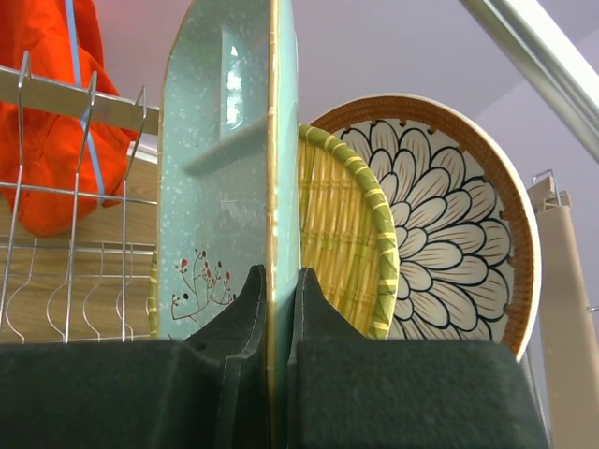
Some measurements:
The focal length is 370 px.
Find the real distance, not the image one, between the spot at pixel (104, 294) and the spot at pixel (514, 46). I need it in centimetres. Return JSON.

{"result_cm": 55.1}

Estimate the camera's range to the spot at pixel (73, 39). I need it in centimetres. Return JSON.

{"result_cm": 28.6}

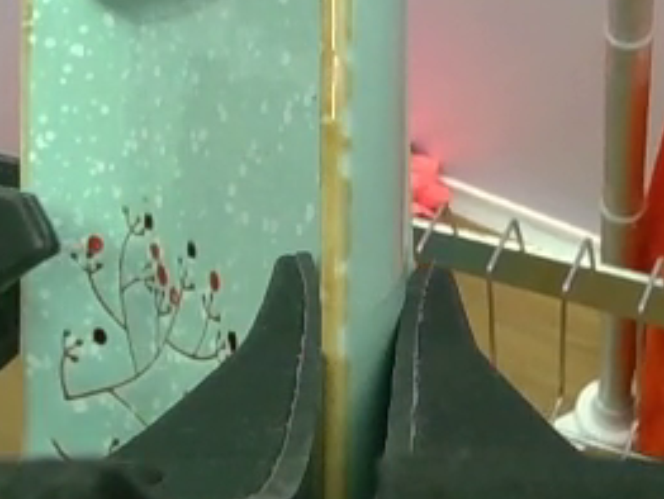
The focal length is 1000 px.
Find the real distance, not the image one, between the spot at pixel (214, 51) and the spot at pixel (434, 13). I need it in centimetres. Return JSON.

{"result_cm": 62.7}

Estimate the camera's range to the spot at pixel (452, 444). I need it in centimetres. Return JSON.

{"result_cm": 8.1}

